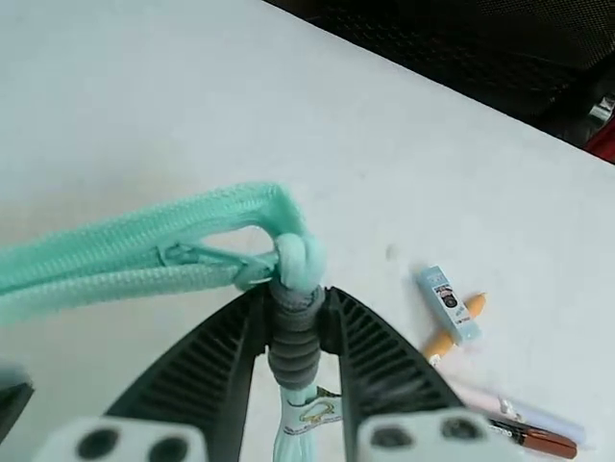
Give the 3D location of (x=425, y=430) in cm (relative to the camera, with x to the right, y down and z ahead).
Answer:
(1.9, 3.5, 7.6)

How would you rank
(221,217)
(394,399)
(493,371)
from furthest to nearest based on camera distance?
(493,371) → (221,217) → (394,399)

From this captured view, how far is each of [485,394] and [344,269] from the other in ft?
0.428

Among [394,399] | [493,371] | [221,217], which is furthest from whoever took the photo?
[493,371]

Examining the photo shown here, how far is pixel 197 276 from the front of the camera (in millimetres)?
116

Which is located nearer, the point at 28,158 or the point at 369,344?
the point at 369,344

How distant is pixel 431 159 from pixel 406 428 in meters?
0.331

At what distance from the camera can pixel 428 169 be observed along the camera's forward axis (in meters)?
0.376

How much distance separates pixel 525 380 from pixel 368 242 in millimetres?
149

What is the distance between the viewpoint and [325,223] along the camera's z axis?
34.4cm

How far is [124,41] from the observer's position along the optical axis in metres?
0.393

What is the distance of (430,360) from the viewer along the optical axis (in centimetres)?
30.1

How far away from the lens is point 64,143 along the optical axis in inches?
13.57

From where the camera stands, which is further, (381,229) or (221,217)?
(381,229)

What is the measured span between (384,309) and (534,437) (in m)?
0.126

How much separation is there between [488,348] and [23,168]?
374mm

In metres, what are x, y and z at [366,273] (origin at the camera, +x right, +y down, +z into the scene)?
(0.038, 0.032, 0.330)

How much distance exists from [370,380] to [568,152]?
0.394 metres

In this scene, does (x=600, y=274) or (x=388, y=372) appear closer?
(x=388, y=372)

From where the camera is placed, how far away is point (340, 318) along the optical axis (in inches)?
4.74

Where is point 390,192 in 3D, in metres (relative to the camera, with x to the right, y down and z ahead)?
(0.062, -0.032, 0.362)

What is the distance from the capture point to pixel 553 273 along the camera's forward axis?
350mm

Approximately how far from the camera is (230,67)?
0.396 m
